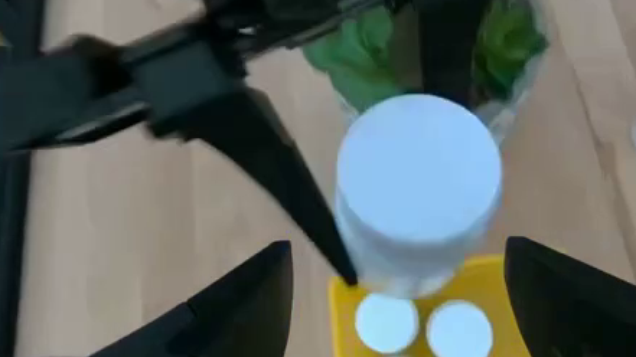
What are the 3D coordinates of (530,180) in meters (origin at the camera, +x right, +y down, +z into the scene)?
(0.164, 0.002, 0.350)

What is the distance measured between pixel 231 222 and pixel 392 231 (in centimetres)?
31.3

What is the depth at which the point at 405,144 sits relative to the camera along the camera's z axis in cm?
10.3

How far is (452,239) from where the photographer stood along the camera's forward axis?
0.094 m

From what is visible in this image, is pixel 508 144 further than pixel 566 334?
Yes

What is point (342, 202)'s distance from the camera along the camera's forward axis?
0.105m

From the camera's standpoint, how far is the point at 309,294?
36.3cm

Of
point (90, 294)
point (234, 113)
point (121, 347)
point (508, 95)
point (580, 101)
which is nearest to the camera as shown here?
point (121, 347)

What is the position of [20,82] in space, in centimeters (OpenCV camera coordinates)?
(-7.5, -2.4, 12.3)

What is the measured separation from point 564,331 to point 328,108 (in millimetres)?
341

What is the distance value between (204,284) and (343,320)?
138 millimetres

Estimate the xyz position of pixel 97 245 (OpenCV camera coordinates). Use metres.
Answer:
(-0.190, 0.058, 0.417)

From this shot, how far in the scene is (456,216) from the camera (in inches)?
3.74

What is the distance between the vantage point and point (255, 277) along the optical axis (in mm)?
86

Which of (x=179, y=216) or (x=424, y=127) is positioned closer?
(x=424, y=127)

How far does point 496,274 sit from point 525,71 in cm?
13.7

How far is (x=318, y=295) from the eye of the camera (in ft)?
1.185

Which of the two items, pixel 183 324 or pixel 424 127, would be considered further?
pixel 424 127

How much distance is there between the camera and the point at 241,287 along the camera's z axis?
8.2 cm

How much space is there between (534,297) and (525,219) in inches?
10.96

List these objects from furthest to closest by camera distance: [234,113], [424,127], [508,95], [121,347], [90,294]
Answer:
[90,294] → [508,95] → [234,113] → [424,127] → [121,347]

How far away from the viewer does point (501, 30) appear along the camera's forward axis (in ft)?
0.813
